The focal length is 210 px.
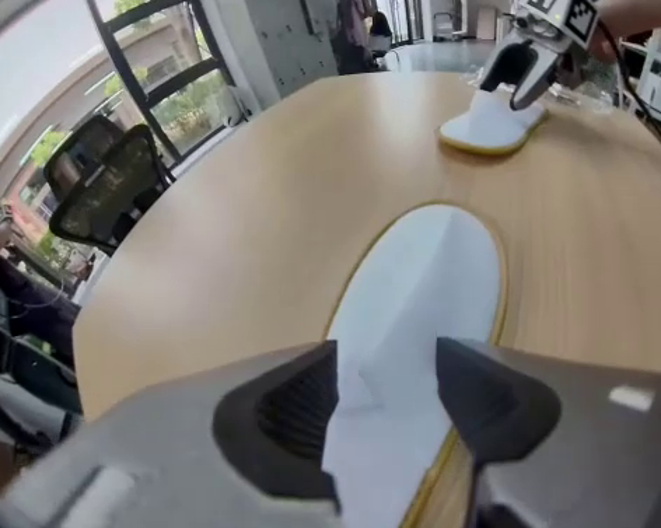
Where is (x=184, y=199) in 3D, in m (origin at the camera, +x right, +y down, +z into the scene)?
(-0.279, -0.111, 0.361)

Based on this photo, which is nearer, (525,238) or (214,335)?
(525,238)

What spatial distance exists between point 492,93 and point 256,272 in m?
0.401

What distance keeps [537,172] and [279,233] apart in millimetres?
293

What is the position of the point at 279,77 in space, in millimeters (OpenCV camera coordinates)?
(-541, -1609, 1470)

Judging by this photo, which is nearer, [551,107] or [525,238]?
[525,238]

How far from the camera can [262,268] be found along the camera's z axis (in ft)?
0.665

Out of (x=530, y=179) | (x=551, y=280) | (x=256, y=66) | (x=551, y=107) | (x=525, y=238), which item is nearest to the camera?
(x=551, y=280)

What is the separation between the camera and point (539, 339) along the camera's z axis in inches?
3.59

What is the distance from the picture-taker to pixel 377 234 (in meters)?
0.178

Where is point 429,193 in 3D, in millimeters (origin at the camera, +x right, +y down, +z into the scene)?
(95, -68, 181)

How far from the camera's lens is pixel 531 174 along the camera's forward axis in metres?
0.148

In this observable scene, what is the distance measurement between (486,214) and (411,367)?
14.2 cm

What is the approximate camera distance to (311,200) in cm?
23.0

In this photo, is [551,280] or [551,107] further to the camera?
[551,107]

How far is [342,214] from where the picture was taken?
0.204 meters

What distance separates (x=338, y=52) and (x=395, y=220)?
10.706 feet

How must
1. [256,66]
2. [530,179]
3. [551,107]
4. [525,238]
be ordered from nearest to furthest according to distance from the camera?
[525,238]
[530,179]
[551,107]
[256,66]

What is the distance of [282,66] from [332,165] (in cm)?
203.2

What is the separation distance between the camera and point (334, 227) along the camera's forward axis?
7.82 inches

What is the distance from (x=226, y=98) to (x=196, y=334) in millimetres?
2390

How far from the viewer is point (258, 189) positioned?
28.3cm

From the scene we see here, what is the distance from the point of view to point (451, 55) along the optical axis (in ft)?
7.901
